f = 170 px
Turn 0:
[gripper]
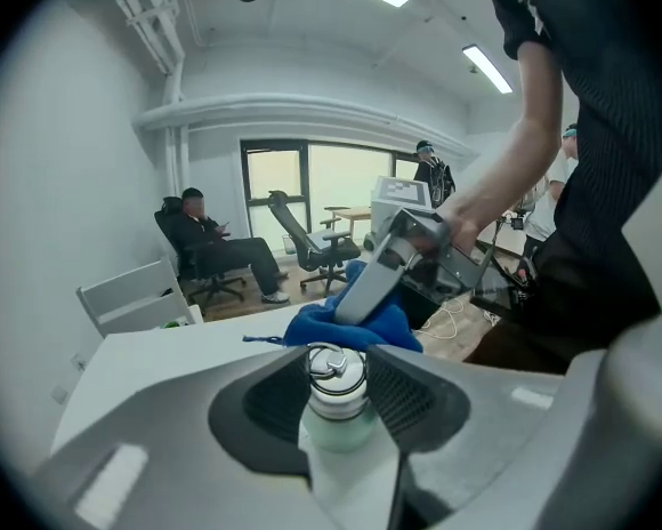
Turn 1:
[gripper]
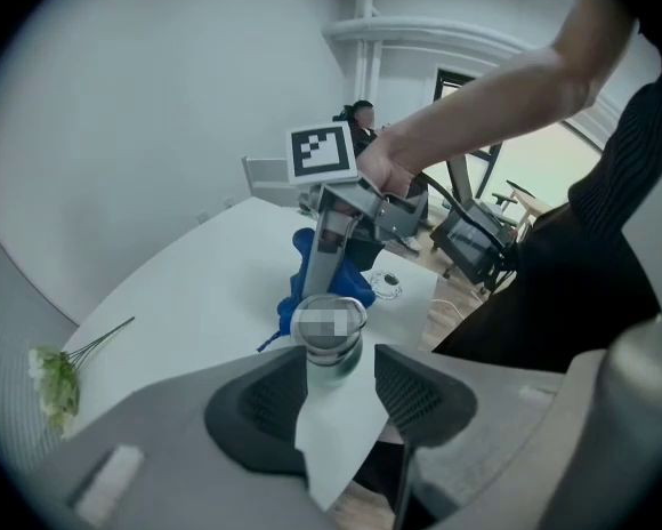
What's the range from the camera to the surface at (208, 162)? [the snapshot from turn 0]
1.78 metres
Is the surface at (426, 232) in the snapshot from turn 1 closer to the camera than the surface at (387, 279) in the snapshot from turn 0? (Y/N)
N
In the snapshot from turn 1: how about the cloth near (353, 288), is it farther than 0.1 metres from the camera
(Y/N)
Y
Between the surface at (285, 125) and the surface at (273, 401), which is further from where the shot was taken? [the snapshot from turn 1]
the surface at (285, 125)
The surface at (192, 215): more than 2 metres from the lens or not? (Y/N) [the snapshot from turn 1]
N
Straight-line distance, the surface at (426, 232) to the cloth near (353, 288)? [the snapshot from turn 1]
1.87 metres
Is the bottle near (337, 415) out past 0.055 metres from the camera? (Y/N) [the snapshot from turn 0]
Y
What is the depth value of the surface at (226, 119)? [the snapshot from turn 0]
1.57 metres
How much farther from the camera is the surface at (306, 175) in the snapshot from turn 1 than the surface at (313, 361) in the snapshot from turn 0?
0.03 metres
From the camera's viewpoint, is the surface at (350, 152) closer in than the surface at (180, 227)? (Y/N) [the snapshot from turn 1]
Y
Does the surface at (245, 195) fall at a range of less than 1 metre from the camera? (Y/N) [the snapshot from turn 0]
N
